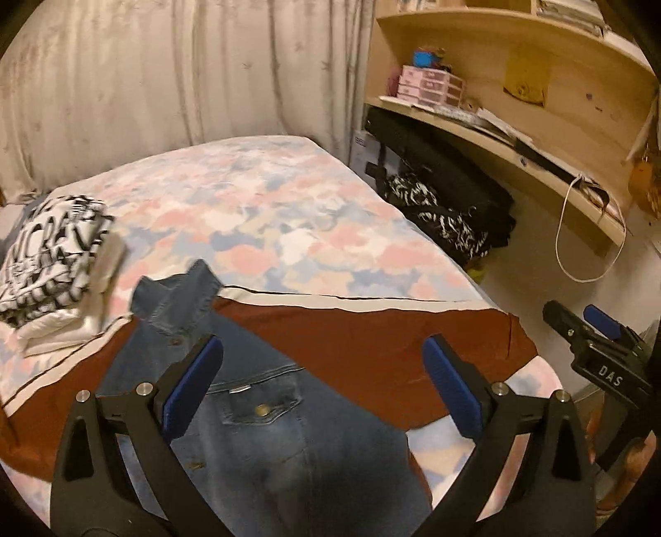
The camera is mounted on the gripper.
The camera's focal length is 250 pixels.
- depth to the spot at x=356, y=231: 65.3 cm.
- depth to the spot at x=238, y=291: 48.6 cm.
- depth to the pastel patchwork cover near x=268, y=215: 70.4 cm.
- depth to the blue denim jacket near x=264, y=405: 31.6 cm.
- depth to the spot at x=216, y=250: 58.1 cm.
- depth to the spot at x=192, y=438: 25.9 cm.
